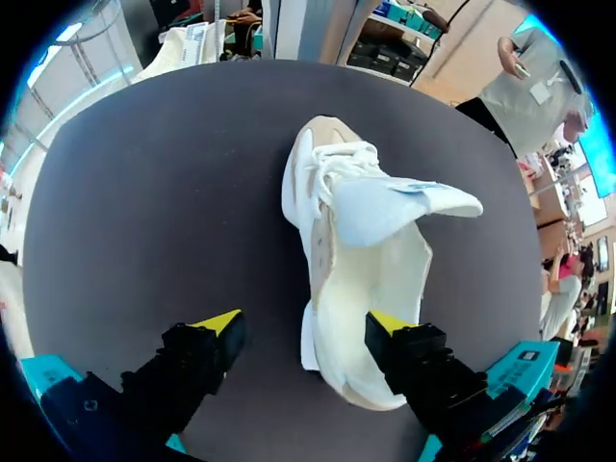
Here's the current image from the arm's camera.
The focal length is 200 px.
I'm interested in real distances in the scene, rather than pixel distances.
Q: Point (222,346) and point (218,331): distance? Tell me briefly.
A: Looks like 0.3in.
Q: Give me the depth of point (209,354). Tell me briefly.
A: Roughly 2.4in.
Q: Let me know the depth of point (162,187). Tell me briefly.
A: Roughly 8.3in from the viewpoint.
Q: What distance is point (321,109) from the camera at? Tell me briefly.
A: 10.8in.
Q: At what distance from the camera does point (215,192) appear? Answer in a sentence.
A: The camera is 8.7in from point (215,192).
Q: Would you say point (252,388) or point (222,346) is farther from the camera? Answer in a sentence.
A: Point (252,388) sits farther back.
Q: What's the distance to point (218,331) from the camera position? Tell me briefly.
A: About 2.9in.
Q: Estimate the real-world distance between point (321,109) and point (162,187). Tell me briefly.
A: Close to 10.2in.
